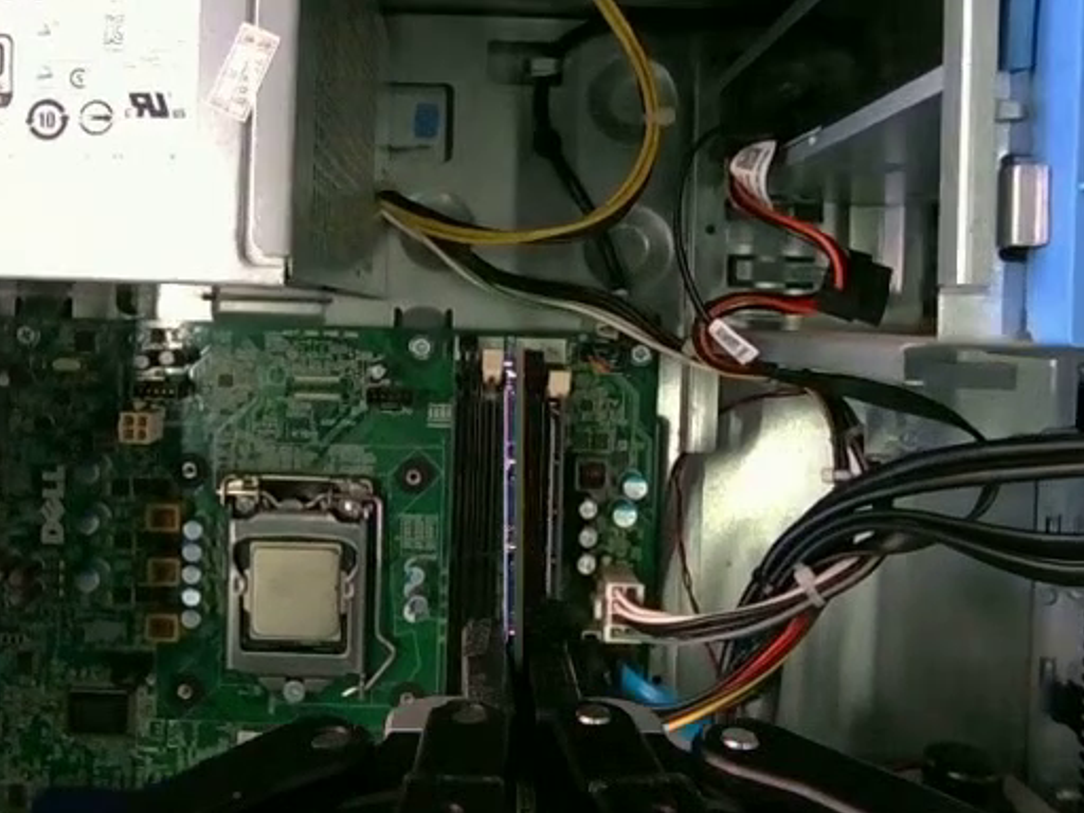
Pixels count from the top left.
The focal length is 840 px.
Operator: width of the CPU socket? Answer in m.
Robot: 0.045
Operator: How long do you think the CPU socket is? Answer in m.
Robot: 0.065
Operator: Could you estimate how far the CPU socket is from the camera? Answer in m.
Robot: 0.274
